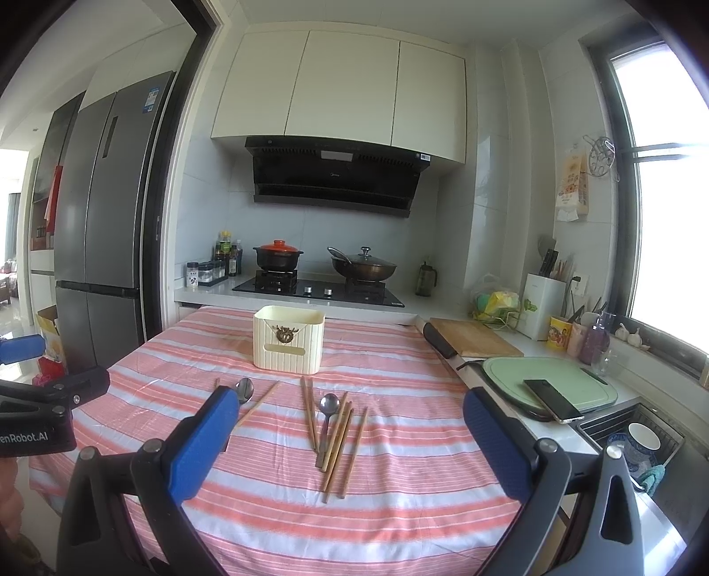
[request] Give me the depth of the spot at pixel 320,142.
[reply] It's 1082 millimeters away.
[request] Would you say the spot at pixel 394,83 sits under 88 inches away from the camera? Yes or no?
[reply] yes
